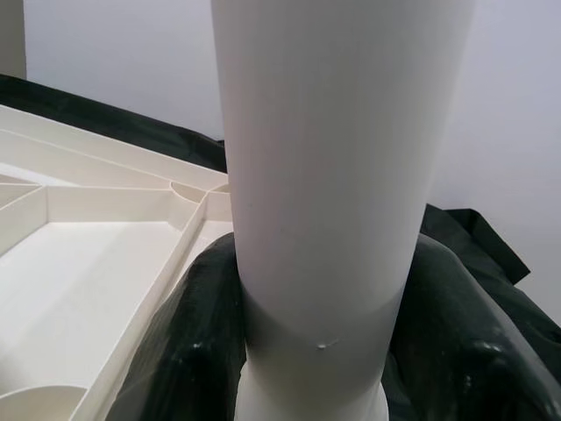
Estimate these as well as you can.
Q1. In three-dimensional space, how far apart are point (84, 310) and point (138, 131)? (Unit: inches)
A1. 13.1

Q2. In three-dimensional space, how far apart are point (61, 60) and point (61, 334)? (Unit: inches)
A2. 17.4

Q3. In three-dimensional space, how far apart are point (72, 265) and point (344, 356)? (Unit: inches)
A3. 8.6

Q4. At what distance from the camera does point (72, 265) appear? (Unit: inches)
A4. 9.0

